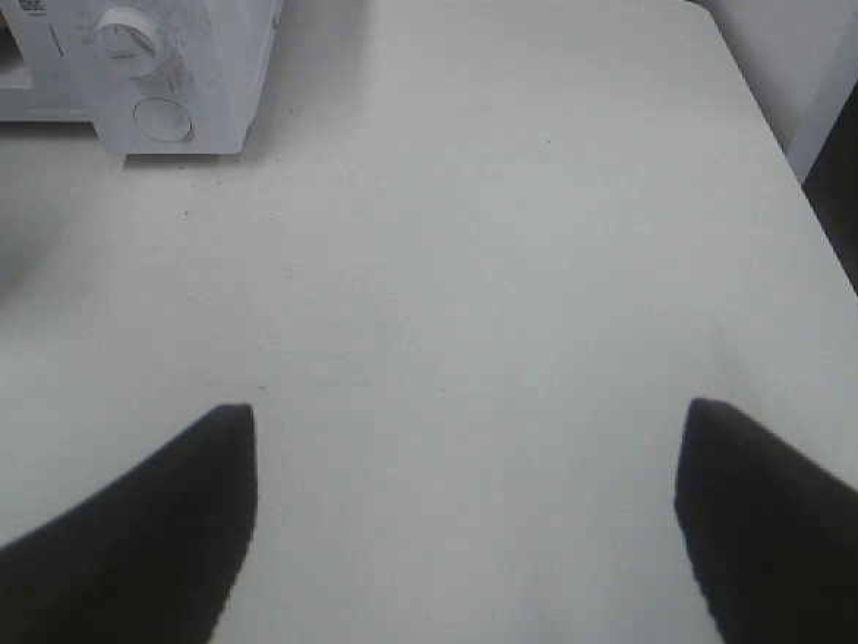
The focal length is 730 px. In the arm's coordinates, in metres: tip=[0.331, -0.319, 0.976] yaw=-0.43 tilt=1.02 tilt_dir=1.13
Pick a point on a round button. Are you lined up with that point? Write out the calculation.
Round button: at (161, 117)
Going straight down, the gripper lands: below the image
Error right in the image ≈ -0.188 m
Error up in the image ≈ 0.324 m
Image right, in the arm's axes = (cos(yaw), sin(yaw)) = (cos(-0.43), sin(-0.43)) = (0.909, -0.417)
Image up, in the arm's axes = (-sin(yaw), cos(yaw)) = (0.417, 0.909)
Move = error right · image right + error up · image up = -0.188 · (0.909, -0.417) + 0.324 · (0.417, 0.909) = (-0.036, 0.373) m
Goal = tip + move = (0.331, -0.319) + (-0.036, 0.373) = (0.295, 0.054) m
Length of the move = √((-0.036)² + 0.373²) = 0.375 m
Lined up (within 0.02 m)? 0.375 ≥ 0.02, so no
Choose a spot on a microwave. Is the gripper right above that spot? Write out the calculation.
Microwave: at (141, 40)
Going straight down, the gripper lands: below the image
Error right in the image ≈ -0.179 m
Error up in the image ≈ 0.313 m
Image right, in the arm's axes = (cos(yaw), sin(yaw)) = (cos(-0.43), sin(-0.43)) = (0.909, -0.417)
Image up, in the arm's axes = (-sin(yaw), cos(yaw)) = (0.417, 0.909)
Move = error right · image right + error up · image up = -0.179 · (0.909, -0.417) + 0.313 · (0.417, 0.909) = (-0.032, 0.359) m
Goal = tip + move = (0.331, -0.319) + (-0.032, 0.359) = (0.299, 0.040) m
Length of the move = √((-0.032)² + 0.359²) = 0.360 m
Lined up (within 0.02 m)? 0.360 ≥ 0.02, so no
